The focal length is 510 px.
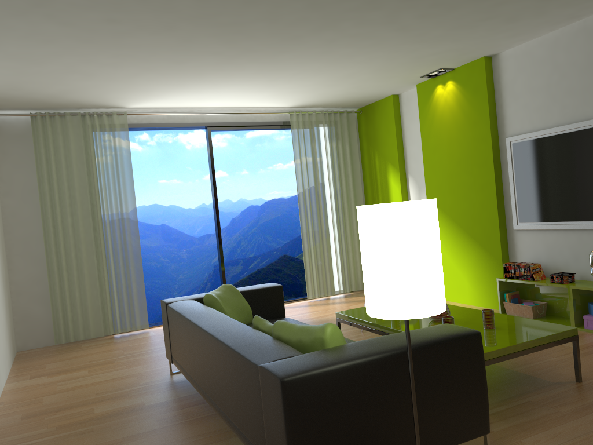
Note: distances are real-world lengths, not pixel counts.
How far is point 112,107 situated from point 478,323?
459 cm

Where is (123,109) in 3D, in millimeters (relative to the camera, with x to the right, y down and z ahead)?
(-2051, -1336, 6093)

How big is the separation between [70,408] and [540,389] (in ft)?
10.4

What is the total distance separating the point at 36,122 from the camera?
5.66 meters

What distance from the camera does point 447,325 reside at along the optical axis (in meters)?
2.48

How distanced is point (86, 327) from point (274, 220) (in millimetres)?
7528

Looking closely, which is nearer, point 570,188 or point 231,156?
point 570,188

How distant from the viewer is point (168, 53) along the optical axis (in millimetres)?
4213

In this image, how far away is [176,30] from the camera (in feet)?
12.3

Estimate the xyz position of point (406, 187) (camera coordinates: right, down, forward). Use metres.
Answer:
(1.45, -0.46, 6.77)

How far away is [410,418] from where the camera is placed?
2154mm

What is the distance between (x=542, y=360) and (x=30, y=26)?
4.24m

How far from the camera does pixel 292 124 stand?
22.9 ft

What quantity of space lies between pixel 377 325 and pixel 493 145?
8.40 feet

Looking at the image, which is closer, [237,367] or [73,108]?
[237,367]

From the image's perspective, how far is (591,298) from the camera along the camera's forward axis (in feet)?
14.8

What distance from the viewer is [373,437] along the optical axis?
208cm

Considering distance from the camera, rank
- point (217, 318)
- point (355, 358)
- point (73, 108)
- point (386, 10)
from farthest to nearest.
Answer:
point (73, 108)
point (386, 10)
point (217, 318)
point (355, 358)

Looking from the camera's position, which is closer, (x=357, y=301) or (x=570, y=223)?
(x=570, y=223)

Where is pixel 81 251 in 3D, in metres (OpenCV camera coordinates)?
(-2.42, 0.32, 5.80)

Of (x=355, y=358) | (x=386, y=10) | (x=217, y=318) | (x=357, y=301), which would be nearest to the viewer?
(x=355, y=358)

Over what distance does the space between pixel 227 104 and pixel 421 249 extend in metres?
5.04

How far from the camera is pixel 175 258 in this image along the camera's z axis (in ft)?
41.1
